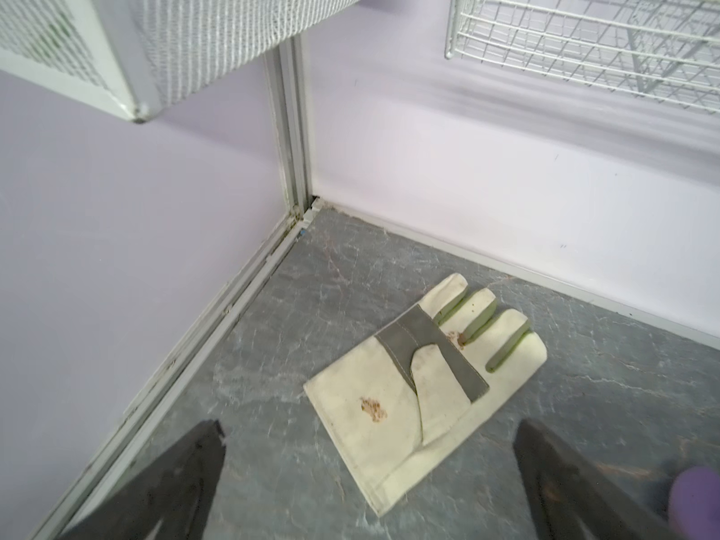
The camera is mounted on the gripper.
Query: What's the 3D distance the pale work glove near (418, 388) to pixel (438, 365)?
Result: About 0.035 meters.
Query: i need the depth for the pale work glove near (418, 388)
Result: About 0.322 meters.
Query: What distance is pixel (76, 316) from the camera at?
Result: About 0.251 meters.
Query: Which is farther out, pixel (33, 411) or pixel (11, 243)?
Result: Pixel (33, 411).
